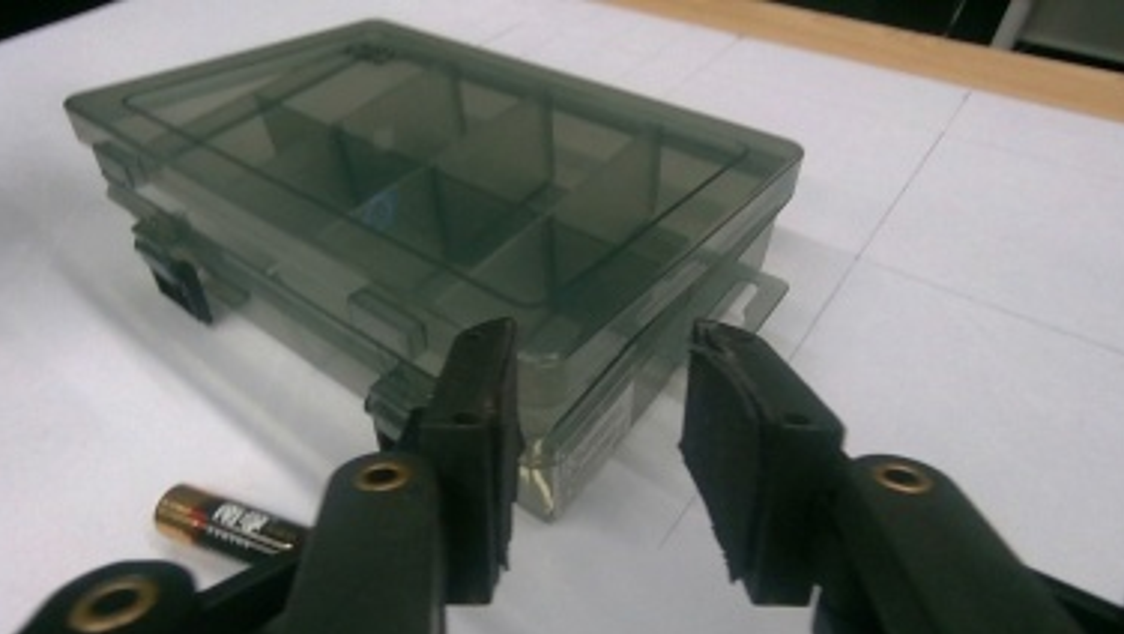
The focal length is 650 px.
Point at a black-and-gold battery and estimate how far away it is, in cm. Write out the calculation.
Pixel: (201, 518)
Opposite edges: (221, 551), (237, 503)
Span in pixels = √((237 − 221)² + (551 − 503)²) = 51 px
True span ≈ 1.2 cm
Depth = focal length × true span ÷ span in pixels = 650 × 1.2 ÷ 51 = 15.3 cm
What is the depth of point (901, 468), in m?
0.072
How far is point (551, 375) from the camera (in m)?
0.134
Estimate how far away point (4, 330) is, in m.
0.227
